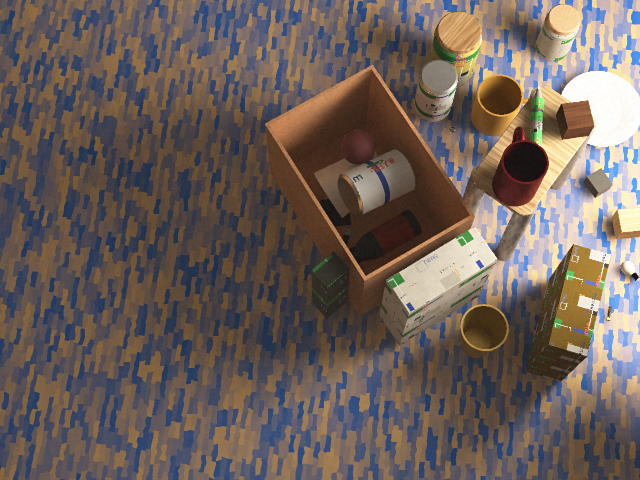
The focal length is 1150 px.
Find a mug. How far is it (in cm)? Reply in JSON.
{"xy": [522, 168], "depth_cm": 176.3}
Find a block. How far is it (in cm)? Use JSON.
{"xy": [626, 223], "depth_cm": 195.9}
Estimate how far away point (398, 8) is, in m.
2.130
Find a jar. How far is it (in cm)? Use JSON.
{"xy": [558, 32], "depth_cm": 199.3}
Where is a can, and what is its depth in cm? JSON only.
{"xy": [376, 182], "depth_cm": 184.3}
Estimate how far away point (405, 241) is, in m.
1.961
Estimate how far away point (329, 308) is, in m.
1.897
